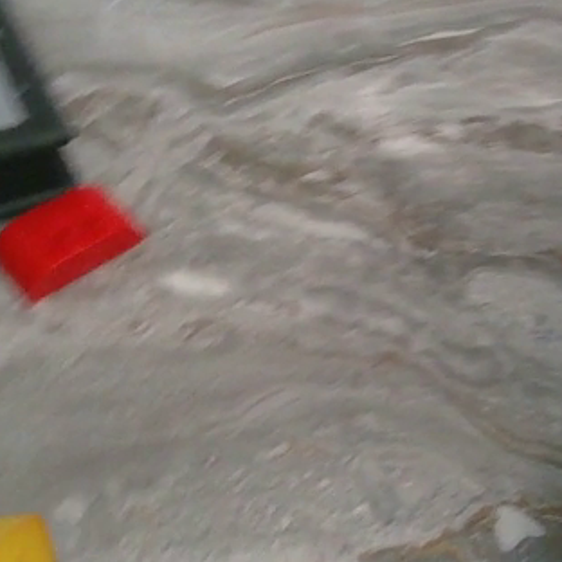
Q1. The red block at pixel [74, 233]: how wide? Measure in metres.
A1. ~0.036 metres

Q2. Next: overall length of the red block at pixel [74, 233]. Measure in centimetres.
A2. ~5.7 centimetres

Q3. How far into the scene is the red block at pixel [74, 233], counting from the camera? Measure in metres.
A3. ~0.318 metres

